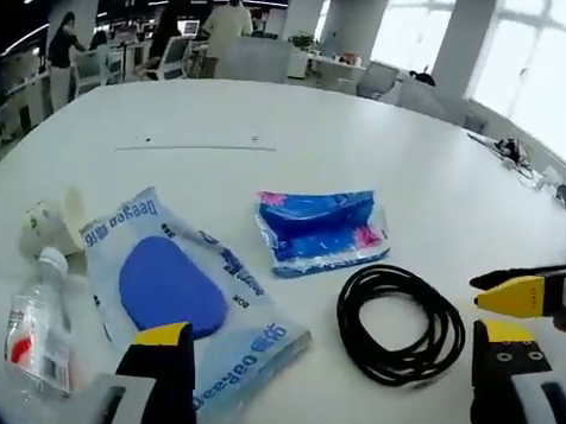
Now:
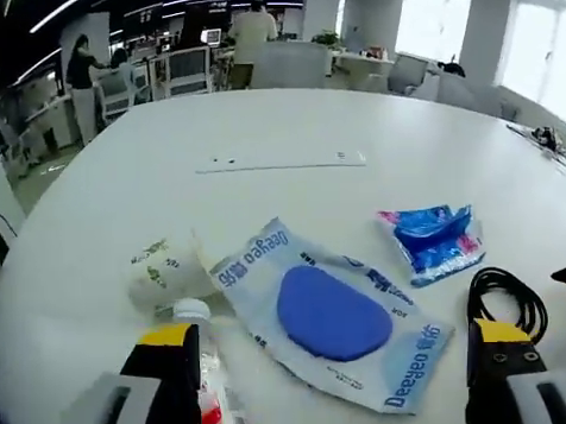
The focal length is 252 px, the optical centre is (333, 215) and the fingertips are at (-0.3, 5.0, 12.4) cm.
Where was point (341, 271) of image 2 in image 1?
[196, 247]
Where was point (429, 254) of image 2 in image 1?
[307, 242]
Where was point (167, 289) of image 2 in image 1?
[40, 237]
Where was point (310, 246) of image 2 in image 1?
[174, 218]
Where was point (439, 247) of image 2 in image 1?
[325, 236]
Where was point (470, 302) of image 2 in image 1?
[341, 304]
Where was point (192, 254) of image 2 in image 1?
[58, 207]
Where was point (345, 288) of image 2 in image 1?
[189, 264]
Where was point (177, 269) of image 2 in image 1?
[48, 220]
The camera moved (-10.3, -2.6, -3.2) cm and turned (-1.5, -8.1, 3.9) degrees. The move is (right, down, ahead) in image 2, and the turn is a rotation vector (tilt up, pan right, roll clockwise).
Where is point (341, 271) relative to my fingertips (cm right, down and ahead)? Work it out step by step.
Same point in image 1: (196, 247)
Lens distortion: too large to triangulate
Depth ~ 25.1 cm
Right of the camera = (x - centre x) * depth / focal length = (341 - 333) * 25.1 / 252 = 0.8 cm
Down from the camera = (y - centre y) * depth / focal length = (271 - 215) * 25.1 / 252 = 5.6 cm
From the fingertips = (right, down, depth) - fingertips = (0.8, 5.6, 25.1) - (-0.3, 5.0, 12.4) = (1.1, 0.6, 12.7) cm
Between the fingers? no
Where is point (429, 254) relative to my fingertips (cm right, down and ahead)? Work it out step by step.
Same point in image 1: (307, 242)
Lens distortion: too large to triangulate
Depth ~ 28.1 cm
Right of the camera ~ 11.4 cm
Down from the camera ~ 4.6 cm
From the fingertips = (right, down, depth) - fingertips = (11.4, 4.6, 28.1) - (-0.3, 5.0, 12.4) = (11.7, -0.4, 15.7) cm
Between the fingers? no
